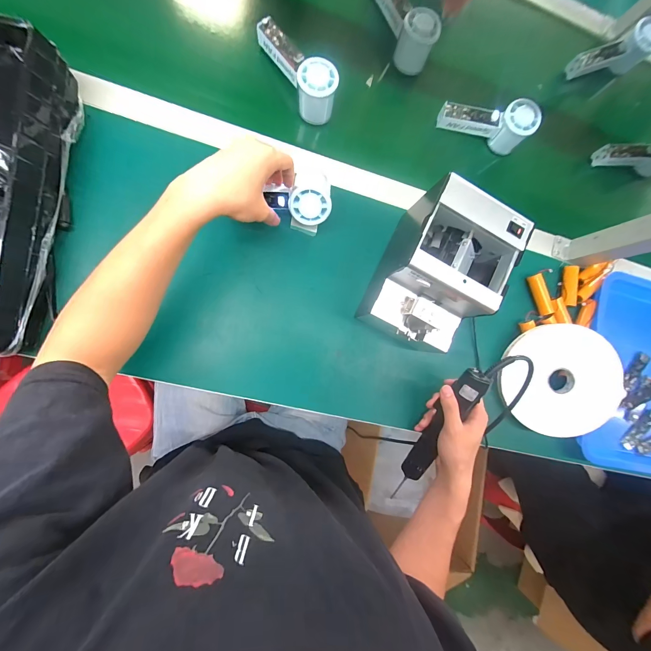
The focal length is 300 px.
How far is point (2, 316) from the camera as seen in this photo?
0.341m

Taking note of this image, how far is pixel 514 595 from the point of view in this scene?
1224 mm

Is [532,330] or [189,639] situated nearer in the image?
[189,639]

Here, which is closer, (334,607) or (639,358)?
(334,607)

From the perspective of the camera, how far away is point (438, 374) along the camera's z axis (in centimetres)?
50.5

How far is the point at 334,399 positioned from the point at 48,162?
0.476 metres

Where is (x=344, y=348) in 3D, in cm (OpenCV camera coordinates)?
(3.0, 3.5, 46.5)

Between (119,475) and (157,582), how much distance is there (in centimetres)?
11.0

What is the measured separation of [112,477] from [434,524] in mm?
397

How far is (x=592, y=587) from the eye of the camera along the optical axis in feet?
2.250

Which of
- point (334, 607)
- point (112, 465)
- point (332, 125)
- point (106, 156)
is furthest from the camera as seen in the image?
point (332, 125)

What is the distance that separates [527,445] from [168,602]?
23.69 inches

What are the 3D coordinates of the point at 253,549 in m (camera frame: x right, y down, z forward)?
(-0.060, 0.187, 0.250)

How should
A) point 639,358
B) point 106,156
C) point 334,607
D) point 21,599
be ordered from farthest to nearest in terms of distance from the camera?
1. point 639,358
2. point 106,156
3. point 334,607
4. point 21,599

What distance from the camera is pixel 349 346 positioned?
466 mm

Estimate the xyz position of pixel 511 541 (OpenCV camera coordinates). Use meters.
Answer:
(0.699, 0.809, 1.116)

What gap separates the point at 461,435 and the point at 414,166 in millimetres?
545

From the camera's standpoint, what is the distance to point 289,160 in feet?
1.216

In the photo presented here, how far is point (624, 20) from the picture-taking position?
560 mm

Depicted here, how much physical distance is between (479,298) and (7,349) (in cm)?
55.4

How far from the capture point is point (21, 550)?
0.583 ft

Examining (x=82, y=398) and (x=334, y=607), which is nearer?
(x=334, y=607)

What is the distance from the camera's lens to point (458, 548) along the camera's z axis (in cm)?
94.8
